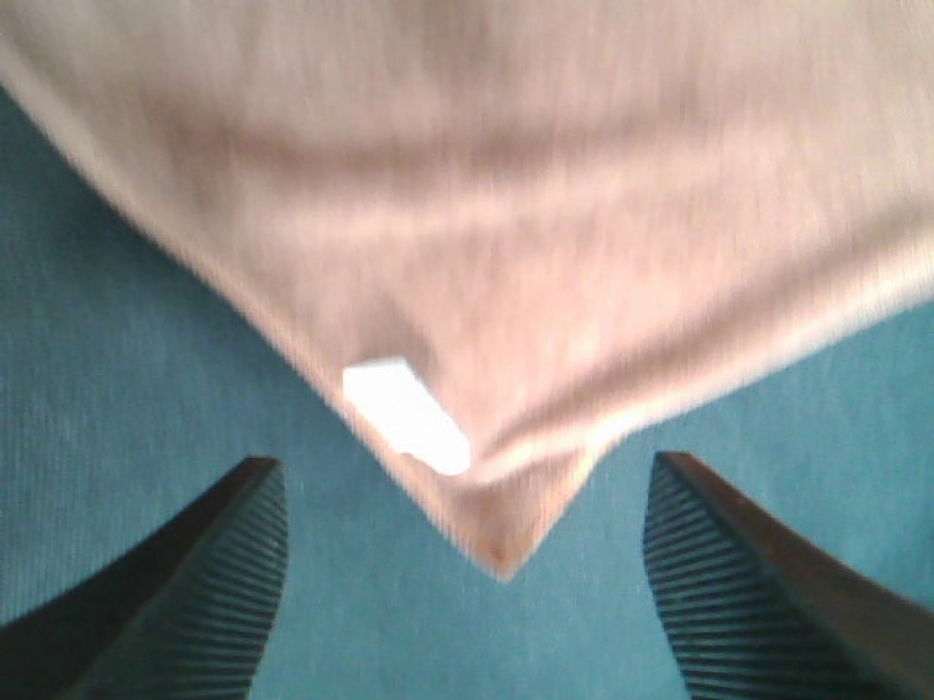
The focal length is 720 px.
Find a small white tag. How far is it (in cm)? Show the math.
Pixel: (384, 390)
Edge pixels: (384, 436), (433, 397)
Size in the image = sqrt((433 - 384)^2 + (436 - 397)^2) = 63 px
Physical size ≈ 1.8 cm
Depth = focal length * physical size / size in the image = 720 * 1.8 / 63 = 20.6 cm
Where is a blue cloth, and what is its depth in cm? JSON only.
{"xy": [140, 387], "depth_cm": 18.9}
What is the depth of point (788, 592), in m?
0.078
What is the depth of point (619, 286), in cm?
20.4
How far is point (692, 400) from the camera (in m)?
0.225
